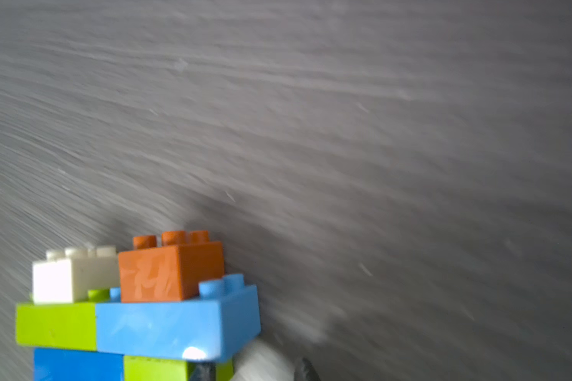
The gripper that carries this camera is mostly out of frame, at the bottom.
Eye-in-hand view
The distance separating the lime green brick @ column 51, row 325 from the fingertips is 0.104 metres.
In this image, the blue brick @ column 85, row 375 sits on the gripper's left.
The distance from the camera to the blue brick @ column 85, row 375 is 0.107 metres.
From the wrist cam's viewpoint, getting the tool on the blue brick @ column 85, row 375 means going down.
